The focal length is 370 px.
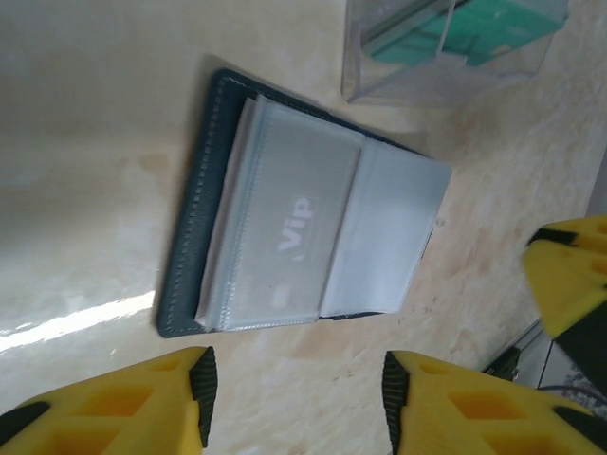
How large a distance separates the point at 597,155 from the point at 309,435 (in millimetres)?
538

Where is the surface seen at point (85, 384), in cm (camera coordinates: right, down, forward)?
(-4.0, 2.9, 7.0)

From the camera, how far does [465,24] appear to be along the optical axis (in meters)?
0.152

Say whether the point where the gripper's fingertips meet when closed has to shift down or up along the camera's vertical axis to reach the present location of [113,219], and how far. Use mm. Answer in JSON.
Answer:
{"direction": "up", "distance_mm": 38}

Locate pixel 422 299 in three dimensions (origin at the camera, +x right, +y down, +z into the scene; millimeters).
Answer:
(97, 53, 288)

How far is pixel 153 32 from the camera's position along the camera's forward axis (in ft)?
0.383

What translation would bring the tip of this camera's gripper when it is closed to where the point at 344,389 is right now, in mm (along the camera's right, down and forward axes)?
(31, 73, 158)

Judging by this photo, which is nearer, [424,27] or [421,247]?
[424,27]

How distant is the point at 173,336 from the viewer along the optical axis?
148 mm

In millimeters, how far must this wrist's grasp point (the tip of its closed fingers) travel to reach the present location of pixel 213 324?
68

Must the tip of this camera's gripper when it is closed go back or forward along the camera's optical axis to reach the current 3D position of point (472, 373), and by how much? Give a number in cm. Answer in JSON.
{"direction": "back", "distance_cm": 1.7}

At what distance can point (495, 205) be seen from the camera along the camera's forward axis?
0.329m

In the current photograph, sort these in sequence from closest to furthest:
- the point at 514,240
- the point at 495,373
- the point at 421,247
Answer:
the point at 421,247 → the point at 514,240 → the point at 495,373

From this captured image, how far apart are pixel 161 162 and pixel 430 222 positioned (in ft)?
0.519

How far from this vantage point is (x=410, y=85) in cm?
20.2

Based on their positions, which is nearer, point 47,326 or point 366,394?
point 47,326

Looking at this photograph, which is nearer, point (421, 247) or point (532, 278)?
point (532, 278)

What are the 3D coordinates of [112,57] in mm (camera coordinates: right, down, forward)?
(-56, -52, 111)

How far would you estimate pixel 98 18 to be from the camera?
106mm

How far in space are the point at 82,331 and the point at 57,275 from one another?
0.023 metres

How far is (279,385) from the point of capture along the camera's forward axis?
0.674ft

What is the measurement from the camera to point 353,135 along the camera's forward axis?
6.74 inches

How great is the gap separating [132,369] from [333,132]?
0.122m

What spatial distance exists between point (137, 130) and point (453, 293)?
290 millimetres

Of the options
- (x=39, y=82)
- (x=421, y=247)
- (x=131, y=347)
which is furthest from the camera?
(x=421, y=247)

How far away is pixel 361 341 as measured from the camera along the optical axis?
248 mm

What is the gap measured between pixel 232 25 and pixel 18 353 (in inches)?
5.16
